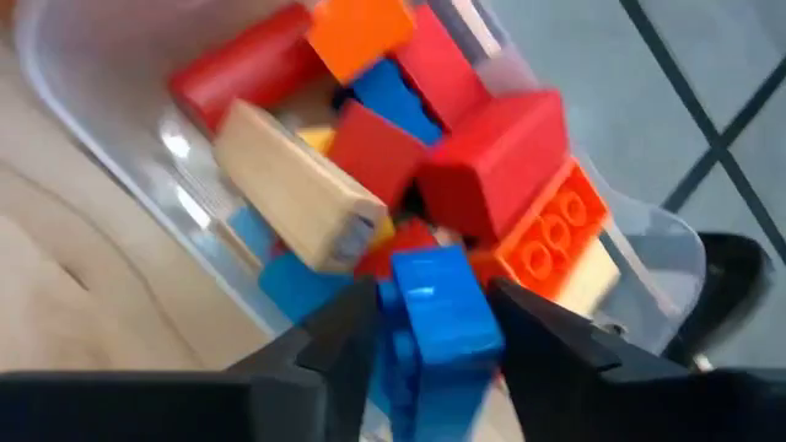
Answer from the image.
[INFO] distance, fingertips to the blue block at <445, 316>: 1.8cm.
